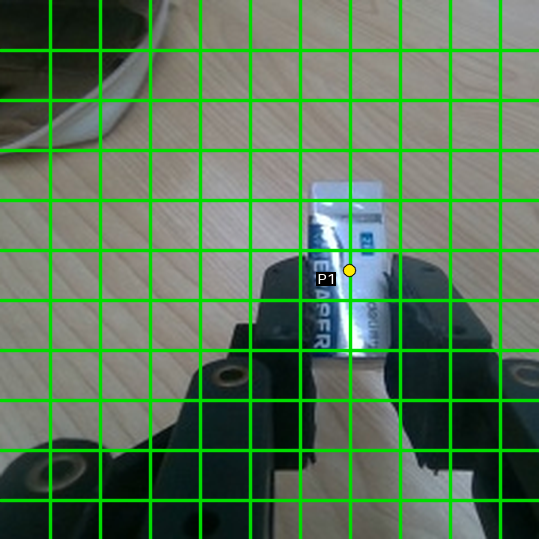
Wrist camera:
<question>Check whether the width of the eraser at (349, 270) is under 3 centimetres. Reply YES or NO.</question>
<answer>YES</answer>
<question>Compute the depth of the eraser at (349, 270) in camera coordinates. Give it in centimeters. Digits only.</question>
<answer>10</answer>
